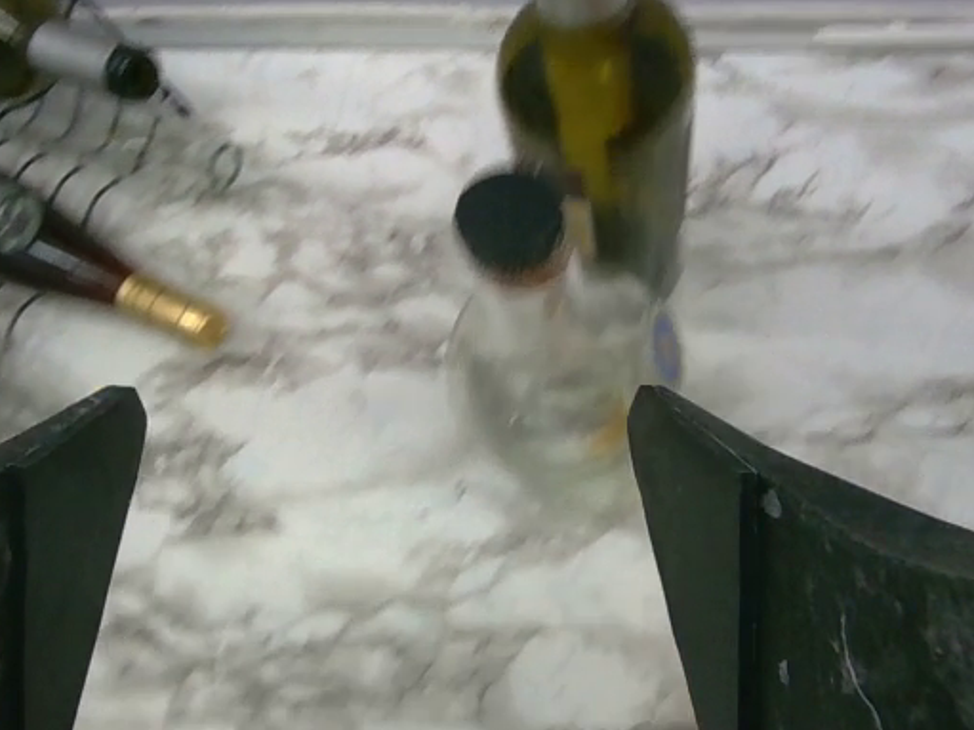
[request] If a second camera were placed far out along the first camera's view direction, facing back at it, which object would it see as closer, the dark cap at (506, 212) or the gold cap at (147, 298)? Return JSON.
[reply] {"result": "the gold cap"}
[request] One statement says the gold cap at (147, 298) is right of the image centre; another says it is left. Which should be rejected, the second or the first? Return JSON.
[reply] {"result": "the first"}
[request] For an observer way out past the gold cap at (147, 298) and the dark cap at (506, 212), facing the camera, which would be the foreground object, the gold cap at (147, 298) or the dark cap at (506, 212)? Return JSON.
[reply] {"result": "the gold cap"}
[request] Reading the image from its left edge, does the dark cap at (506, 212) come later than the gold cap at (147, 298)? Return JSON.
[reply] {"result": "yes"}
